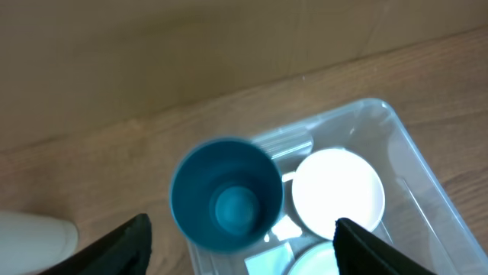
Input: Someone faces the lens and wants the blue cup seen at (221, 222). Starting from the white cup seen at (38, 237), which way should they reach, their right or left?
Output: left
Input: Where should a robot be, left or right of the container seen at (422, 228), to push it away from the side edge of the picture it's nearest?
Output: right
Input: Does a tool sliding straight from the blue cup seen at (221, 222) to the white cup seen at (38, 237) move toward the image's right edge?
Output: no
